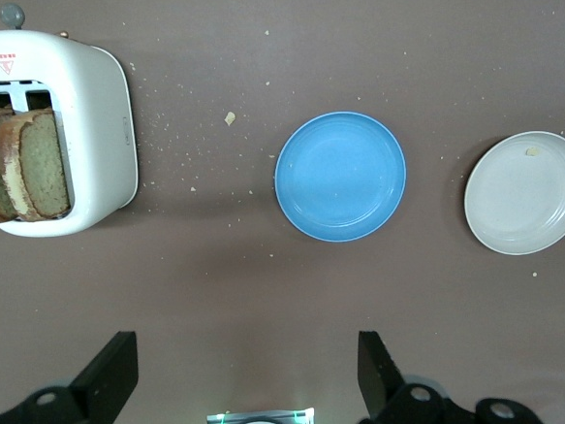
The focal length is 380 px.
- Where would you grab the white toaster, its left or right side, to pull it out toward the nearest side edge of the image?
= left
- Would pushing the white toaster toward the gripper mean moving it leftward in the camera's view?
= no
